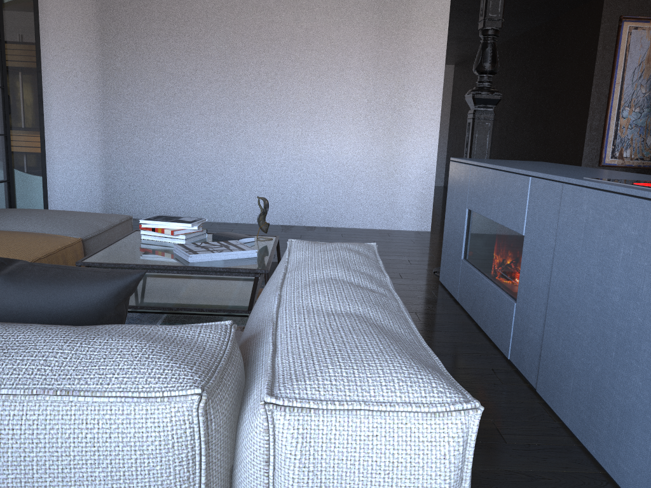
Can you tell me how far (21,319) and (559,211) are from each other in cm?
176

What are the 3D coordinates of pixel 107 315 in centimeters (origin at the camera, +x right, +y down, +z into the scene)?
(-38, 12, 100)

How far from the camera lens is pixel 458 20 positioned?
23.0 ft

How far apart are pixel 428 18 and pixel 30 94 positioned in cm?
398

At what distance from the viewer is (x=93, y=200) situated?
577 centimetres

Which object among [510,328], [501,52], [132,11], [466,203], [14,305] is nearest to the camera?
[14,305]

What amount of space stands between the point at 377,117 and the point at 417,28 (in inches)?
36.6

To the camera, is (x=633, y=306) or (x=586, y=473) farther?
(x=586, y=473)

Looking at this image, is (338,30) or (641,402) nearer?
(641,402)

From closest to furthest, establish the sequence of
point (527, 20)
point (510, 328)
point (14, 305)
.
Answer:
point (14, 305) < point (510, 328) < point (527, 20)

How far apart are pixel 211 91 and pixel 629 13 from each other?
419 cm

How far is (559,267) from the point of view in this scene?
2029mm

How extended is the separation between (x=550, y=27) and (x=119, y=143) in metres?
5.12

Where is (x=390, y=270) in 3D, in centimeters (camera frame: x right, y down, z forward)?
(47, 17, 411)

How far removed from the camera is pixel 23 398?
66cm

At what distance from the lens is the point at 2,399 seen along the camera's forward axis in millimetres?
665

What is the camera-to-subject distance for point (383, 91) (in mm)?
5627

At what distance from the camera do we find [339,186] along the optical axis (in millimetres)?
5804

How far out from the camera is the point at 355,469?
2.15 feet

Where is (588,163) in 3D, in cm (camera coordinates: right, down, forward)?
(271, -87, 582)

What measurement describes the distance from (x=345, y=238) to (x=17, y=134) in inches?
136

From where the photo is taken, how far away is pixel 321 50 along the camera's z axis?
18.1 ft
